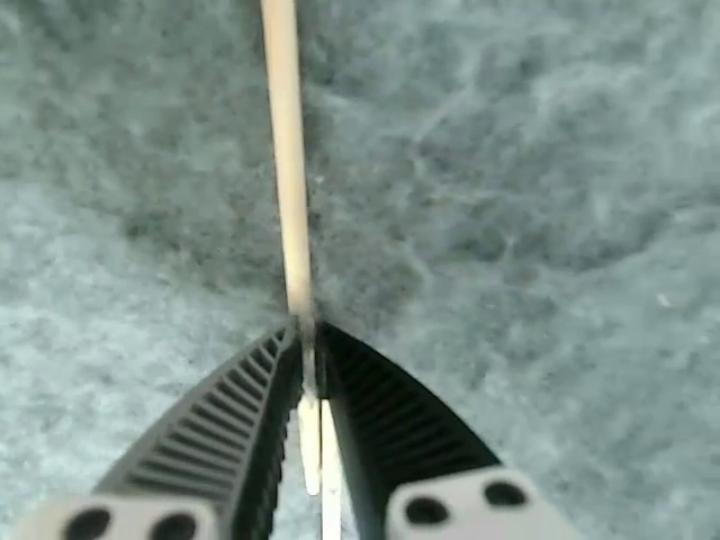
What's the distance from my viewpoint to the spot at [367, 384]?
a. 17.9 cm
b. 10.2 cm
b
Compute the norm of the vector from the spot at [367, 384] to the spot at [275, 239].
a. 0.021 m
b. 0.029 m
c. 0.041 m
c
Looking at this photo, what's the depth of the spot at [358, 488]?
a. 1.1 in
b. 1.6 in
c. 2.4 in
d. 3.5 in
d
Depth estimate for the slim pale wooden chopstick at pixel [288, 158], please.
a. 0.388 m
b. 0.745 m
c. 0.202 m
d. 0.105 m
d
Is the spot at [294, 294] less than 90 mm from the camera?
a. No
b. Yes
a
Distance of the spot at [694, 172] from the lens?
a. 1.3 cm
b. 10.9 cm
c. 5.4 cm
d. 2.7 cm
b
